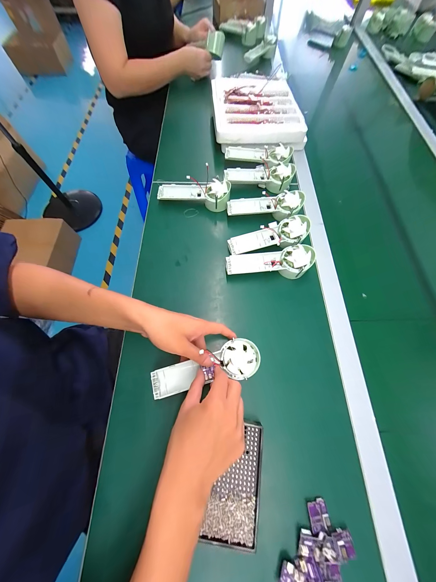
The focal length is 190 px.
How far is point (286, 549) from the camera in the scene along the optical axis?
0.843ft

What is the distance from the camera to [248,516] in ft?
0.844

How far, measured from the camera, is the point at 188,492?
200 millimetres

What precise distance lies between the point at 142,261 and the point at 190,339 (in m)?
0.225

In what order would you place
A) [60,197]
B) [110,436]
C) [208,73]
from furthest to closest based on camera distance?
[60,197] → [208,73] → [110,436]

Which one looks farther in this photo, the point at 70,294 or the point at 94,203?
the point at 94,203

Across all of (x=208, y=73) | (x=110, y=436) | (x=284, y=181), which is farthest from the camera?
(x=208, y=73)

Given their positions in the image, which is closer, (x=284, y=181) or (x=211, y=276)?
(x=211, y=276)

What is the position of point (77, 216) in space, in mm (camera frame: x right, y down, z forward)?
(-1064, -566, 1453)

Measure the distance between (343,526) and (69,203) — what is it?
1.941 meters

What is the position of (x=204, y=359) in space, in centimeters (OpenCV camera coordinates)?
(-2.1, 10.8, 30.1)

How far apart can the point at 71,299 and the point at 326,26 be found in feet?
4.956

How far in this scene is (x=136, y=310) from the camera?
0.269m

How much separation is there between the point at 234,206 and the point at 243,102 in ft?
1.101

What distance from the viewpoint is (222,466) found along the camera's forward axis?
21.9 centimetres

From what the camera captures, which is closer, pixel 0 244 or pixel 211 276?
pixel 0 244

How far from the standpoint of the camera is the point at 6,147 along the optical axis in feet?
3.378

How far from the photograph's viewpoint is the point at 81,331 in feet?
1.449

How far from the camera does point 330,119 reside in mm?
1225

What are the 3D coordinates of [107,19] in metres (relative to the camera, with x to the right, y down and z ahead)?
(-0.316, -0.773, 0.546)

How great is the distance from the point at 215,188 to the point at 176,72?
646 mm

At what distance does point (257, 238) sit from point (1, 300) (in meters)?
0.437

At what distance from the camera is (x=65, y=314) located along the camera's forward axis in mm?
287
